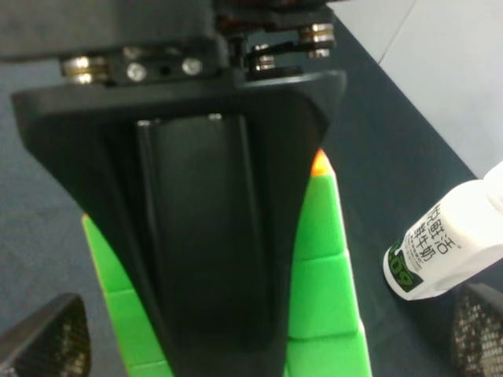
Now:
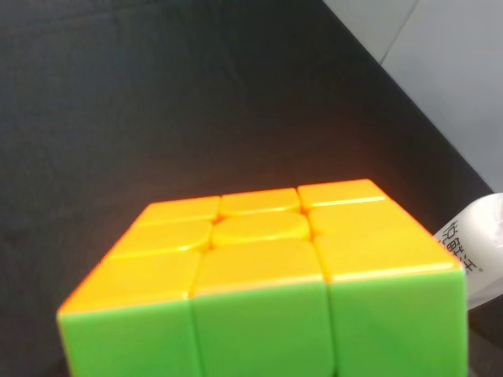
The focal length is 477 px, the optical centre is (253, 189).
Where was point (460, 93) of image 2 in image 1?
[451, 92]
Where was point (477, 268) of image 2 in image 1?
[456, 245]
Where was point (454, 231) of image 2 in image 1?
[437, 213]
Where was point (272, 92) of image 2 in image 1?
hidden
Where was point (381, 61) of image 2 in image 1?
[379, 61]
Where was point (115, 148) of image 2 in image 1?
hidden
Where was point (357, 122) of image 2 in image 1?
[356, 117]
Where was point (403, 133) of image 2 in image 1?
[399, 128]
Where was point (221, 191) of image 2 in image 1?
hidden
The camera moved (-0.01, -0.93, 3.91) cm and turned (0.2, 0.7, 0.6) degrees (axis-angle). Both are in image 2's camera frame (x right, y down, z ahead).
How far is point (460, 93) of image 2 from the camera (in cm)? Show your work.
Same point in image 1: (451, 92)
Lens distortion: small
Corrected for the turn = (451, 92) rotated by (-0.2, -0.7, -0.6) degrees = (443, 92)
Parallax in x = 443 - 460 = -17 px
Pixels from centre = 443 - 253 = 190 px
Depth = (focal length · move right - pixels from centre · move ahead) / parallax = (477 · (-0.01) - 190 · 3.91) / (-17) = (-4.77 - 742.9) / (-17) = -747.67 / (-17) = 44.0 cm
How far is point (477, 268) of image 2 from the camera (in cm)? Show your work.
Same point in image 1: (456, 245)
Lens distortion: small
Corrected for the turn = (456, 245) rotated by (-0.2, -0.7, -0.6) degrees = (450, 244)
Parallax in x = 450 - 477 = -27 px
Pixels from centre = 450 - 253 = 197 px
Depth = (focal length · move right - pixels from centre · move ahead) / parallax = (477 · (-0.01) - 197 · 3.91) / (-27) = (-4.77 - 770.27) / (-27) = -775.04 / (-27) = 28.7 cm
